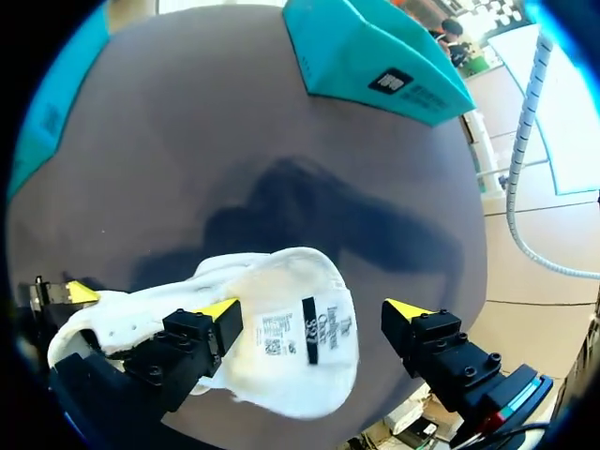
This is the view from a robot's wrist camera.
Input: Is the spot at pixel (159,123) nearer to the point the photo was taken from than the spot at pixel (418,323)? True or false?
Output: False
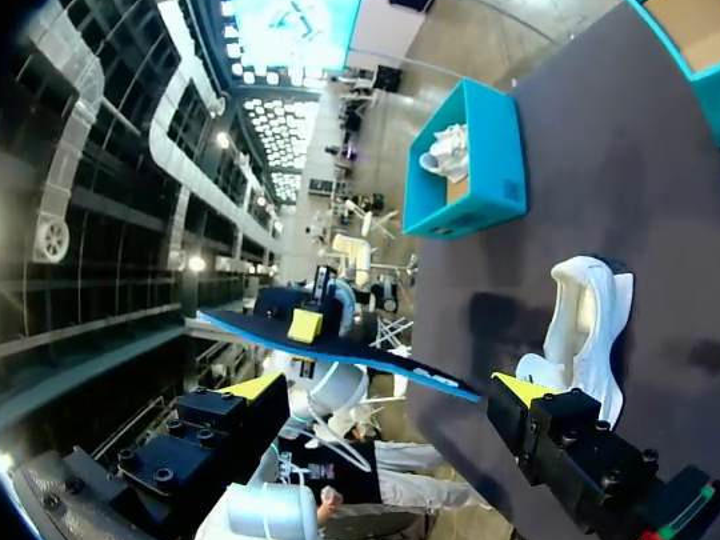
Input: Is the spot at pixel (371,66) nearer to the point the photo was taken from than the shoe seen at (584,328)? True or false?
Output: False
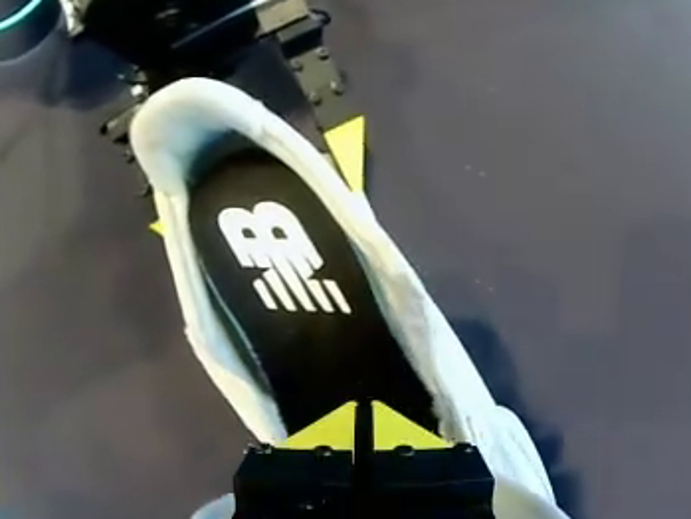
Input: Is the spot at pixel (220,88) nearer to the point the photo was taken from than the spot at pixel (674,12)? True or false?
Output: True
